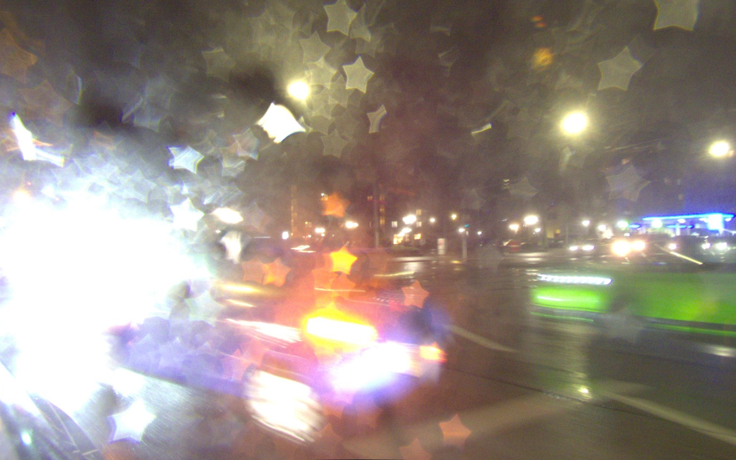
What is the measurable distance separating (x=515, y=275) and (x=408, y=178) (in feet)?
157

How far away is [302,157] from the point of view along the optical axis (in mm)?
29469

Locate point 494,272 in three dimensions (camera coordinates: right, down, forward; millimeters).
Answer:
(7153, 2311, 20713)

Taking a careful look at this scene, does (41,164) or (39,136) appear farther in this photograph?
(41,164)

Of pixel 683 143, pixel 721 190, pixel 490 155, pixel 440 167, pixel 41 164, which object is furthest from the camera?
pixel 721 190

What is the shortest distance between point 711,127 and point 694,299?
17.9m

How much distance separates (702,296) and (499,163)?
182 feet

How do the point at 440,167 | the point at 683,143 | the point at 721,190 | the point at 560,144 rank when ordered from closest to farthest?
the point at 683,143 → the point at 560,144 → the point at 440,167 → the point at 721,190

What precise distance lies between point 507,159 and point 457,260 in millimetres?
32554

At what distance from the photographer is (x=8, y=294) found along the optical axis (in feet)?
36.4

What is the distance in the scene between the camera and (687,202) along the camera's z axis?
234ft

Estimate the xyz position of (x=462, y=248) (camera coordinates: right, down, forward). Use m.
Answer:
(10.44, 1.99, 39.81)

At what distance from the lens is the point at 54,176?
35.2 metres

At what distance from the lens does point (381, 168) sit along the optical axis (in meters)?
69.1

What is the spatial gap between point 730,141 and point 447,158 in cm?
5858

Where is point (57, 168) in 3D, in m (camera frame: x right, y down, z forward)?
(-26.80, -5.15, 33.60)

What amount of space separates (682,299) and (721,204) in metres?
97.4

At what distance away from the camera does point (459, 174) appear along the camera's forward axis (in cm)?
6403

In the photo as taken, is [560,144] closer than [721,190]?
Yes

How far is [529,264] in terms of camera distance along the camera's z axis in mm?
19856

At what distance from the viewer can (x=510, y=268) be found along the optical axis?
805 inches

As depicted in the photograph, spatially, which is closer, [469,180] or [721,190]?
[469,180]

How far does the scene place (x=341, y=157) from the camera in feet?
228
